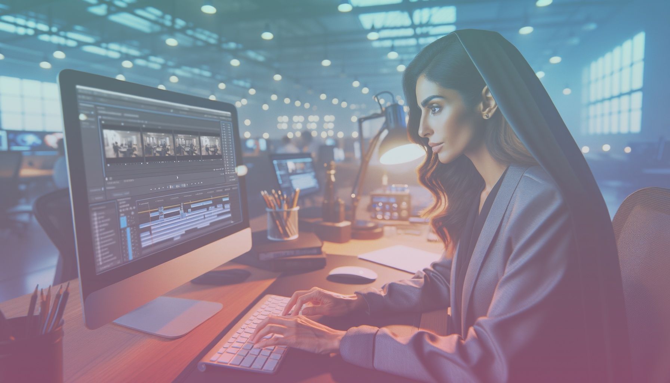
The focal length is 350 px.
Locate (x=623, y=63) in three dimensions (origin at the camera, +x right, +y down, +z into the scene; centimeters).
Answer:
(729, -325, 874)

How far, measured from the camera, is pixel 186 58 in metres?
12.4

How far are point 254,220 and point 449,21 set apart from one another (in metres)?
8.79

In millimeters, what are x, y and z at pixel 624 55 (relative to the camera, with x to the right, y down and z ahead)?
(7250, -3416, 8656)

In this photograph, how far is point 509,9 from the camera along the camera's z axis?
27.2 ft

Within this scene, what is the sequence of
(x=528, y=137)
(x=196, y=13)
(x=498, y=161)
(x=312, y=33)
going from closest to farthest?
(x=528, y=137) → (x=498, y=161) → (x=196, y=13) → (x=312, y=33)

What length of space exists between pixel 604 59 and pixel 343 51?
7694mm

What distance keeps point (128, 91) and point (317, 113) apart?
21.9m

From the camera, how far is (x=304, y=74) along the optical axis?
1504 centimetres

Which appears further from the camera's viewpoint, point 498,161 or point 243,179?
point 243,179

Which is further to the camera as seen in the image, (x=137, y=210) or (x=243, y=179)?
(x=243, y=179)

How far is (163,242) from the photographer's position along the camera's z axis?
0.81 m

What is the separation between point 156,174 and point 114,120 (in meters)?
0.14

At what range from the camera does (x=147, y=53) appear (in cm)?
1111

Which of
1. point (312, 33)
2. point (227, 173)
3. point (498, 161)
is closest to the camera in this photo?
point (498, 161)

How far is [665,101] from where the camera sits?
7.29 metres

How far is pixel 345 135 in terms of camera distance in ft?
70.3

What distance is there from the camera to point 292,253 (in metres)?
1.25

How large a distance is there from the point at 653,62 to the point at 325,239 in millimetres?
9344

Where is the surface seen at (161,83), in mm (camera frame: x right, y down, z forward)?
(-7473, -4658, 14859)

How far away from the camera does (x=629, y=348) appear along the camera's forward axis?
0.64 m

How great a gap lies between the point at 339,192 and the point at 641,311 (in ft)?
15.1

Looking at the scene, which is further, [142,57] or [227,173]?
[142,57]
